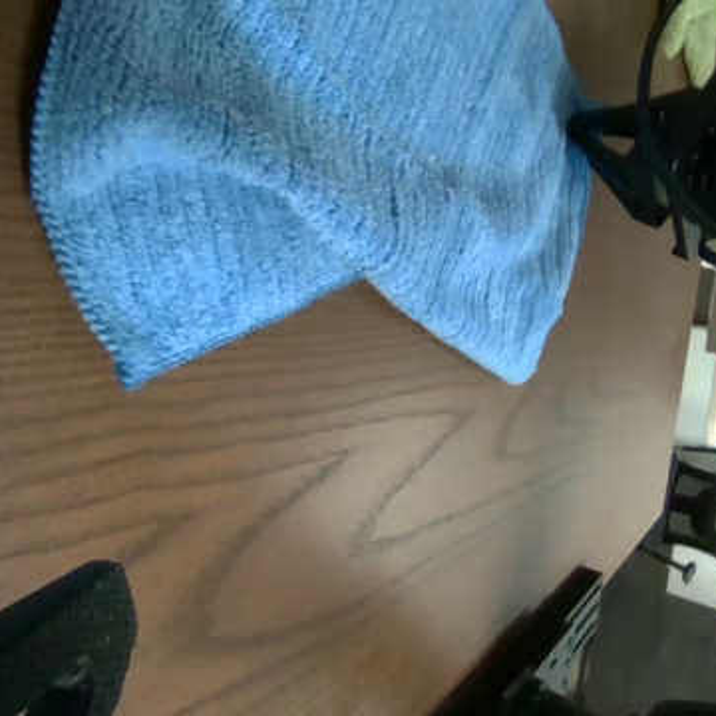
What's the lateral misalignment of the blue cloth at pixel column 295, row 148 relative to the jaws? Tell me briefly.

Best guess: 41mm left.

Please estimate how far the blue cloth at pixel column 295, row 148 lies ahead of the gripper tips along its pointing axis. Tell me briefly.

It's 156mm.

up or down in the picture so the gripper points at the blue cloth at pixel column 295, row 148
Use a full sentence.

It has to go up to point at the blue cloth at pixel column 295, row 148.

